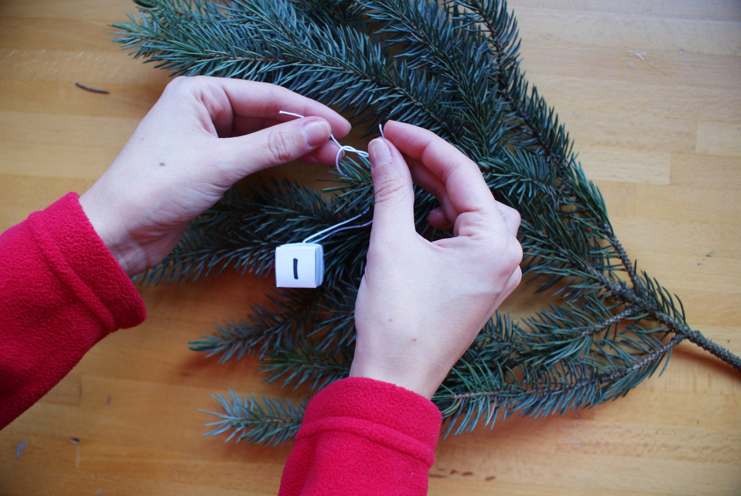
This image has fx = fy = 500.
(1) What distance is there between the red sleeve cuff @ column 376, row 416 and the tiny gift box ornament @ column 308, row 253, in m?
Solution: 0.111 meters.
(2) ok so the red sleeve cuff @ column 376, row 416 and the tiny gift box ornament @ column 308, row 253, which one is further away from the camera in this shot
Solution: The tiny gift box ornament.
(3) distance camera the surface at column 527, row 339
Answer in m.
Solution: 0.379 meters.
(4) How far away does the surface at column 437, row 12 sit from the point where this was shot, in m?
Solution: 0.363 meters.
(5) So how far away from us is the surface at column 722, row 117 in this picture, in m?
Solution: 0.426 meters.
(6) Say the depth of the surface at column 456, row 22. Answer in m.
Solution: 0.375 meters.
